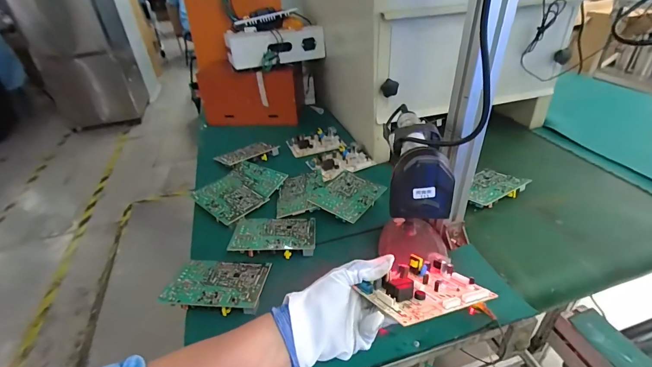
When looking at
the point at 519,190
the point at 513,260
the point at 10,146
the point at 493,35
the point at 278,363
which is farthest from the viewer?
the point at 10,146

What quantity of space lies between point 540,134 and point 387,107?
0.428 meters

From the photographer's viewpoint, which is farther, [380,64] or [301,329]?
[380,64]

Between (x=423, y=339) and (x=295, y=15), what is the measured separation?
893 millimetres

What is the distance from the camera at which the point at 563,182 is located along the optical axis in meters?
0.665

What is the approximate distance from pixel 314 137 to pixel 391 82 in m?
0.293

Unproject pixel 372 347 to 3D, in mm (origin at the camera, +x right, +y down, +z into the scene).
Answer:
(57, 202, 411)

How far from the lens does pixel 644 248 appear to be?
532 mm

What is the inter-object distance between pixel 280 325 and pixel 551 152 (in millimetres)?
742

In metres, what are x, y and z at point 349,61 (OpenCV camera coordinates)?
(0.067, -0.338, 0.928)

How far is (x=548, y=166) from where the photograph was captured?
2.353 ft

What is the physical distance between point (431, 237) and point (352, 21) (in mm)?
629

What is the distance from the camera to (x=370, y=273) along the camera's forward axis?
36.2 centimetres

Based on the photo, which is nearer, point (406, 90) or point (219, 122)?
point (406, 90)

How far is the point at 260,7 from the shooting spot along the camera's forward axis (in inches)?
40.08

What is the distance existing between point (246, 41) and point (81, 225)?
5.001 ft

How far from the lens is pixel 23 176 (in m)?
2.046

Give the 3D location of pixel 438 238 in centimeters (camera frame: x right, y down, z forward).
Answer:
(18.6, 9.1, 55.0)

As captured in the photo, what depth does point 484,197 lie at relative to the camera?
61.4 centimetres

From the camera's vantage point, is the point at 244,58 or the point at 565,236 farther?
the point at 244,58

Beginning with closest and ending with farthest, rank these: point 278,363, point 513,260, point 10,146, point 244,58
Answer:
point 278,363
point 513,260
point 244,58
point 10,146

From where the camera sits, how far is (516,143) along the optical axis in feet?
2.668

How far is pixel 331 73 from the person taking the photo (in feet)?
3.223
